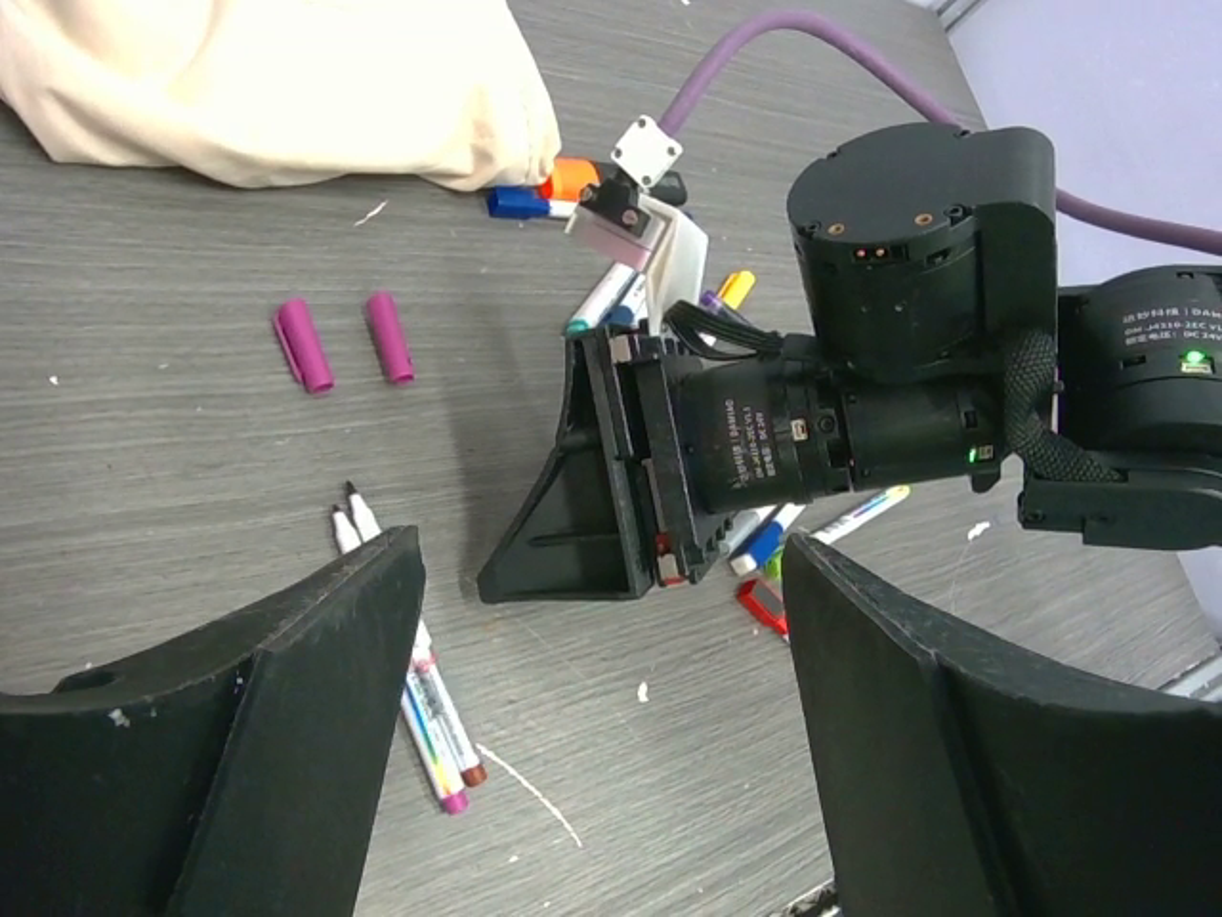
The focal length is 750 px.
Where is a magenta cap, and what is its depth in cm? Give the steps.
Location: (294, 323)
Opposite edges: (286, 304), (318, 392)
Size in pixels = sqrt((318 - 286)^2 + (392 - 304)^2) = 94 px
Actual size ≈ 4.2 cm
Depth = focal length * actual size / size in pixels = 750 * 4.2 / 94 = 33.5 cm
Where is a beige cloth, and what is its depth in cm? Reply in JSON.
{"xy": [252, 94], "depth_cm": 31.9}
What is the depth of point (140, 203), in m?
0.32
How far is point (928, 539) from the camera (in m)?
0.50
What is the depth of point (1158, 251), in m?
0.70
